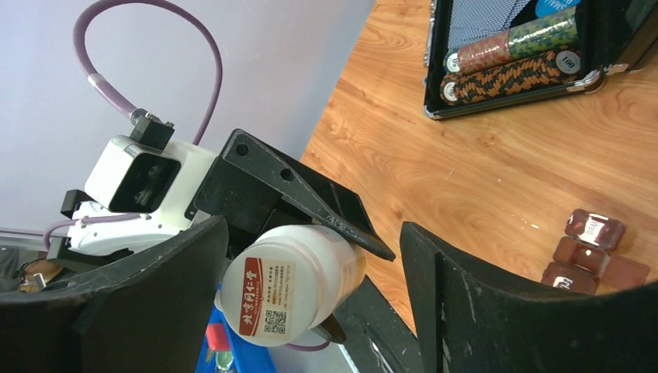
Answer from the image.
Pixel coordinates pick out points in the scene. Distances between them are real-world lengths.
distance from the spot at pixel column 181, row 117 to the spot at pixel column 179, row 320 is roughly 26.8 in
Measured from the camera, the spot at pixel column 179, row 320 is 4.1 in away.
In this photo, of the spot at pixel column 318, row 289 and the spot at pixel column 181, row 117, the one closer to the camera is the spot at pixel column 318, row 289.
